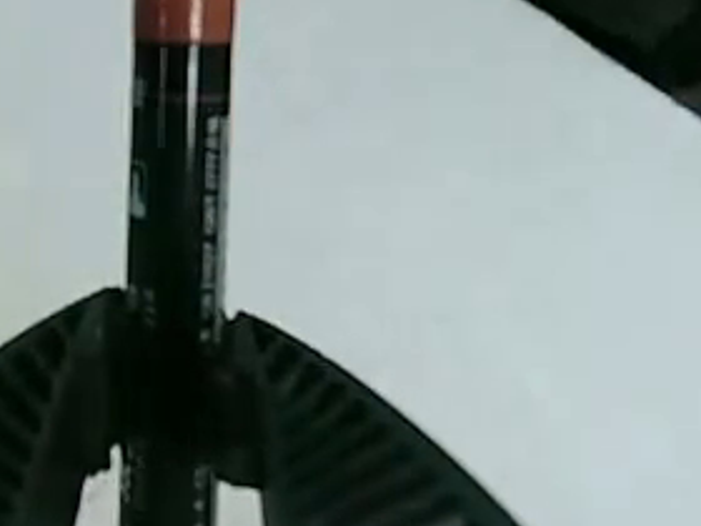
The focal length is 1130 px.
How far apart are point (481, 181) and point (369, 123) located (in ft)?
0.167

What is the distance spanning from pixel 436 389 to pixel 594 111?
0.147 metres

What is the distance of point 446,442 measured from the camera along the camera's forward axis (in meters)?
0.421

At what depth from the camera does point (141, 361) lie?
12.5cm

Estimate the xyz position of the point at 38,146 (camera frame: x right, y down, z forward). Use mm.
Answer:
(-113, -42, 400)

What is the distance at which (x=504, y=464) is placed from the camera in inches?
16.75

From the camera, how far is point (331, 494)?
10.1 centimetres

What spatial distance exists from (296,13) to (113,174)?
0.107 metres

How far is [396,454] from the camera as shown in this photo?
0.106 m

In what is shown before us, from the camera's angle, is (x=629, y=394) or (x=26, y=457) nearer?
(x=26, y=457)

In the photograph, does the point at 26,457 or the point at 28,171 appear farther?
the point at 28,171

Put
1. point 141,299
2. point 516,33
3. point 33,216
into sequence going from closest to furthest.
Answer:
1. point 141,299
2. point 33,216
3. point 516,33

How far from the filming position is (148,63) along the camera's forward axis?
0.122 metres

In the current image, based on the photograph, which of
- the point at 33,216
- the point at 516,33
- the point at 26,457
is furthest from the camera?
the point at 516,33

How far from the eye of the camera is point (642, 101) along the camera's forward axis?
1.648ft

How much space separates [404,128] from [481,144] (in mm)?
34

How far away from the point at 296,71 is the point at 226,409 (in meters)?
0.339

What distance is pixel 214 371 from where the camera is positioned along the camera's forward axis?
126 mm

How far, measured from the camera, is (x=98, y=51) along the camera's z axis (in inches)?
16.54

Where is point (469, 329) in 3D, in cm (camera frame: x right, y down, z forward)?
(4.4, 2.5, 43.9)

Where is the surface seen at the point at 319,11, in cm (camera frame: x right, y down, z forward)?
(-1.2, -10.4, 46.0)

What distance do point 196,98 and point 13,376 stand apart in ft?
0.117

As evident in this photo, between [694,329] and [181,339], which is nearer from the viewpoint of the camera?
[181,339]
